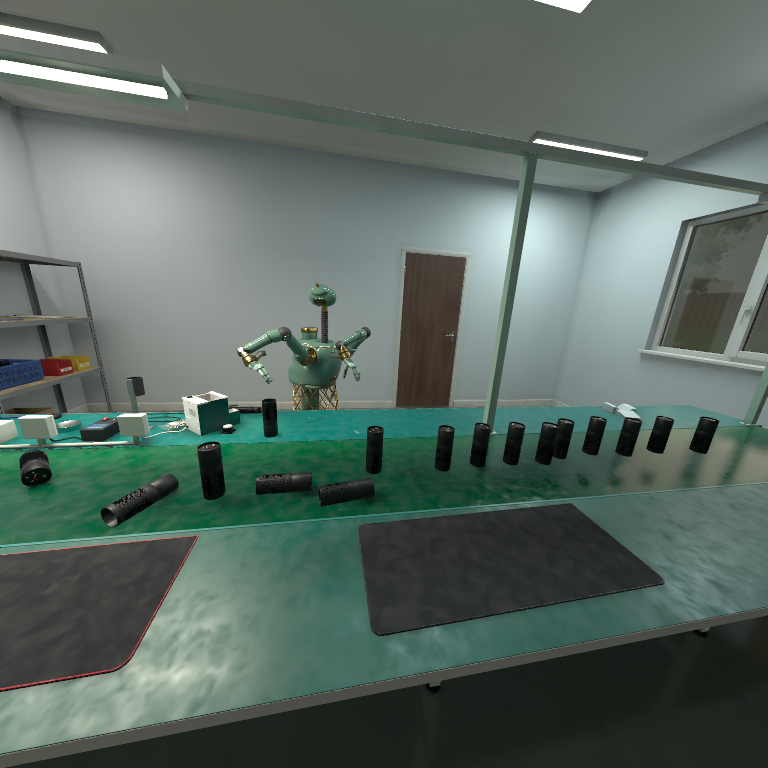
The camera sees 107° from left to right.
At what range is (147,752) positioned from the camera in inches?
33.67

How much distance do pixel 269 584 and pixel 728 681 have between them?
71.49 inches

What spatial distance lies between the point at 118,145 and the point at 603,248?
5.42 m

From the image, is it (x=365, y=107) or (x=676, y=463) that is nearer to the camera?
(x=676, y=463)

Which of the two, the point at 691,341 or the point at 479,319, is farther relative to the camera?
the point at 691,341

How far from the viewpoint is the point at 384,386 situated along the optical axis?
3.83m

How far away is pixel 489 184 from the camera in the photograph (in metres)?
3.38

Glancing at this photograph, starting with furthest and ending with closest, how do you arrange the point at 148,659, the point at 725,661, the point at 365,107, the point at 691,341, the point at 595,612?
the point at 691,341
the point at 365,107
the point at 725,661
the point at 595,612
the point at 148,659

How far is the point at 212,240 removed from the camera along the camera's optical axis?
119.65 inches

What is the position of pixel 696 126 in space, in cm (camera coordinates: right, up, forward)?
(257.1, 211.9, 232.1)

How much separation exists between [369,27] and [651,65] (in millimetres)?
1788

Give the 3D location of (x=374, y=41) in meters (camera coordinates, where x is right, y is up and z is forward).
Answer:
(-0.058, 2.095, 1.725)

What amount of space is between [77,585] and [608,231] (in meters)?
5.05

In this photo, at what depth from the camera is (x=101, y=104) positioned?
243.5 centimetres

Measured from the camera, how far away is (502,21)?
1.57 meters

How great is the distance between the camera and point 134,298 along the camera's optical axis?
3.06 m

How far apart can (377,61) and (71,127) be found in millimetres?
2958

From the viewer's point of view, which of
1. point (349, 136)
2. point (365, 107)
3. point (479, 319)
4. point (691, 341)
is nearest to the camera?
point (365, 107)

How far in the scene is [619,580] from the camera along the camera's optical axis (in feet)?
2.15

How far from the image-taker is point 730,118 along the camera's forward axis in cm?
221.1

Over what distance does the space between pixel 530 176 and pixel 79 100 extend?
3.77 metres

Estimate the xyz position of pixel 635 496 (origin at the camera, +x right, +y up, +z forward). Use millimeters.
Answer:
(870, -389, 976)
